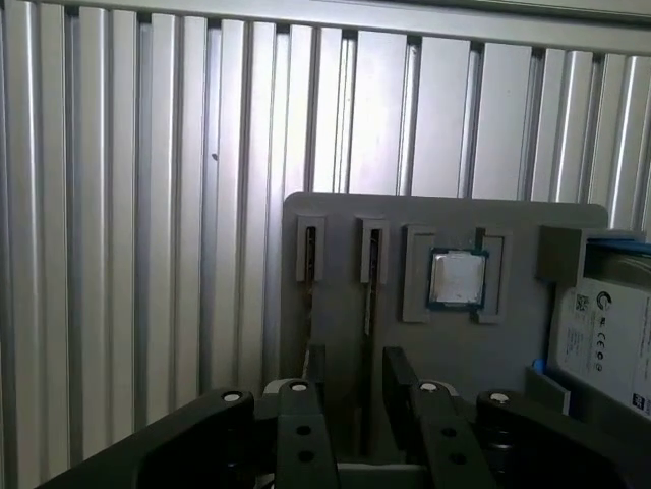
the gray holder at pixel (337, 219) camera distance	24.0 centimetres
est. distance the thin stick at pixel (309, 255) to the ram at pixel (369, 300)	4.7 centimetres
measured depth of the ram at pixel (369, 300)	24.1 centimetres
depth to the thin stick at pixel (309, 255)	22.4 centimetres
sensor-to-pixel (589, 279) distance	22.1 centimetres
